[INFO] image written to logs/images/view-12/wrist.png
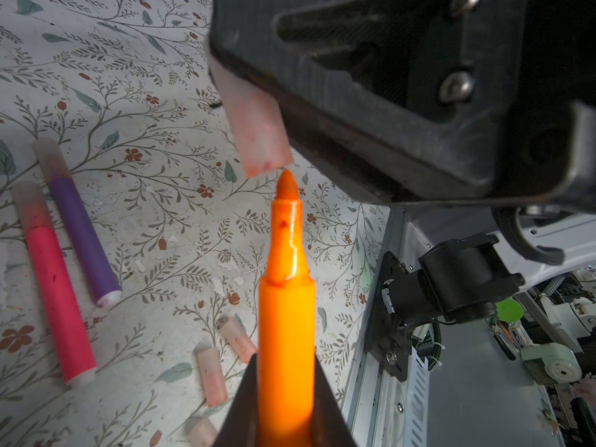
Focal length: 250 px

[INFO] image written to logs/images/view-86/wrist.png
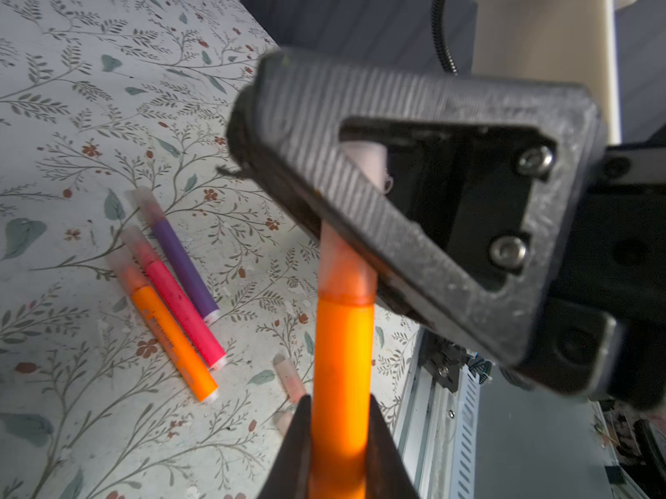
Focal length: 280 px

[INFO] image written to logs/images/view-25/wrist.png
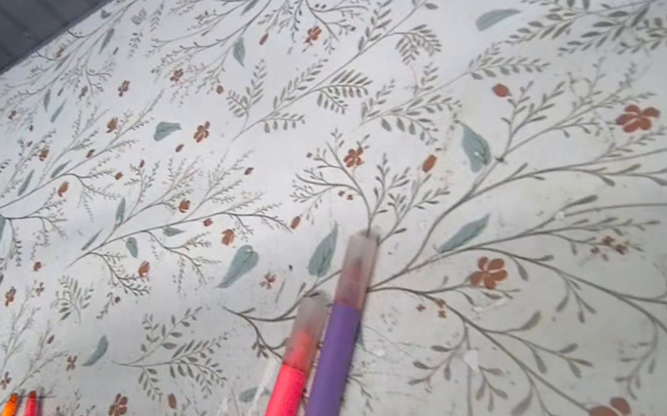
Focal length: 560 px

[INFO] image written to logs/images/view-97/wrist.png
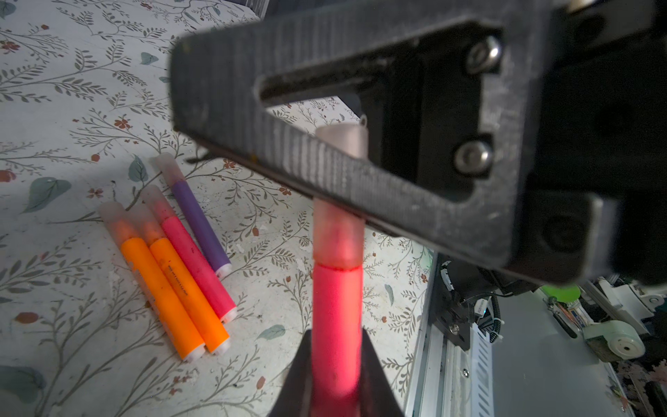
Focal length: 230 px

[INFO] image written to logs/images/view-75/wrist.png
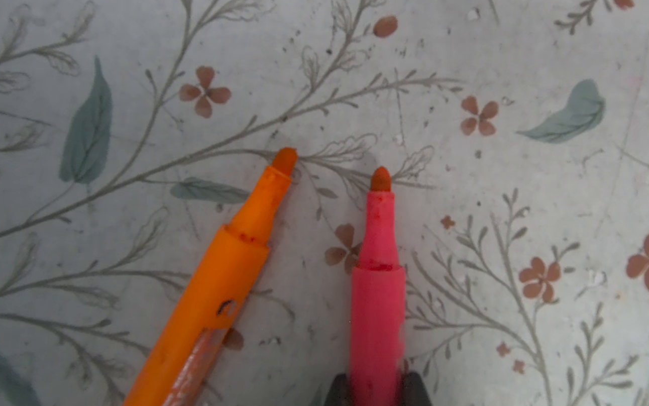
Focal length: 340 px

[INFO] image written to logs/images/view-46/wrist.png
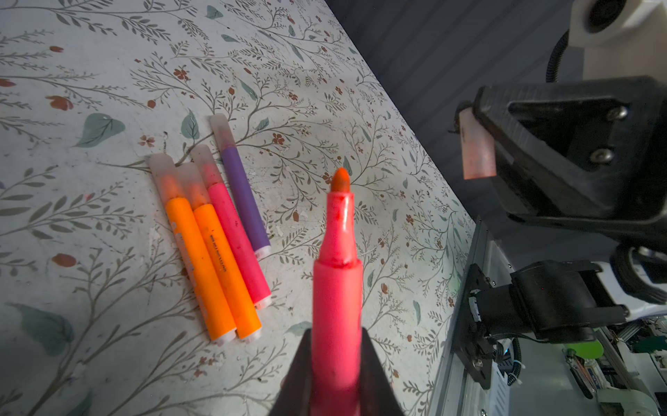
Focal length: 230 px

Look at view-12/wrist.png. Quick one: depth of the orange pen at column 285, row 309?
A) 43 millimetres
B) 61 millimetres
B
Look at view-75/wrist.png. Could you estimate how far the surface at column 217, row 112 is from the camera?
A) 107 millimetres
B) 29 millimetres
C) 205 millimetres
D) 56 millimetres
A
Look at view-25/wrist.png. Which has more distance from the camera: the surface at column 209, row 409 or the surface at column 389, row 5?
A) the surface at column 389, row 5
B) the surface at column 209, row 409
A
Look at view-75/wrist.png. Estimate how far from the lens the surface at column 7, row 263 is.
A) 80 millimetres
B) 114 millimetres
B
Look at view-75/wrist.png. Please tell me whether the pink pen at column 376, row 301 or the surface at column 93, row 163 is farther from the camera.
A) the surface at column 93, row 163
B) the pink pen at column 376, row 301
A
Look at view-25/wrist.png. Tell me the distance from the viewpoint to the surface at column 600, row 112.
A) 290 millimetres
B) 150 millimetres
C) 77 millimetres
A
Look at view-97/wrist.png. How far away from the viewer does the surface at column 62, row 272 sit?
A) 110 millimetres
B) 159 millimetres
B
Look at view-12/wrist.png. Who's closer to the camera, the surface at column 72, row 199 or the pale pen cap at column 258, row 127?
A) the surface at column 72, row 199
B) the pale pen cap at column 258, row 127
B
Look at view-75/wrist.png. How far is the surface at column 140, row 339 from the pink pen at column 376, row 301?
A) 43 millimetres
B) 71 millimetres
B
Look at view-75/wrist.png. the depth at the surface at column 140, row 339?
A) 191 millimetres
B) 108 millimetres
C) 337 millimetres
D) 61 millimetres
B
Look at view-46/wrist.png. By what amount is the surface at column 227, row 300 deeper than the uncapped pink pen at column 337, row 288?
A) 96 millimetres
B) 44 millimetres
A
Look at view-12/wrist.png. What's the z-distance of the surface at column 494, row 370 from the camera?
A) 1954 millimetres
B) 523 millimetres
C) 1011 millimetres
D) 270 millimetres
B
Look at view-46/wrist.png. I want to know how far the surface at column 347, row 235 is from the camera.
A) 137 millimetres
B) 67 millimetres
B
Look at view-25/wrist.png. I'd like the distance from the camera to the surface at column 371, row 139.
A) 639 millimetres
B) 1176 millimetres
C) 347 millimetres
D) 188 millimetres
C
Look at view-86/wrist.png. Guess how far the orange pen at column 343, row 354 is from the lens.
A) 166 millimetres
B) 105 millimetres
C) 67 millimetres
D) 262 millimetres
C
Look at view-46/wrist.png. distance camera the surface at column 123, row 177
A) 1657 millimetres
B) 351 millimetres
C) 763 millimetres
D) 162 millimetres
D
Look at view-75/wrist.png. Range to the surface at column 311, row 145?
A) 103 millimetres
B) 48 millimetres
A
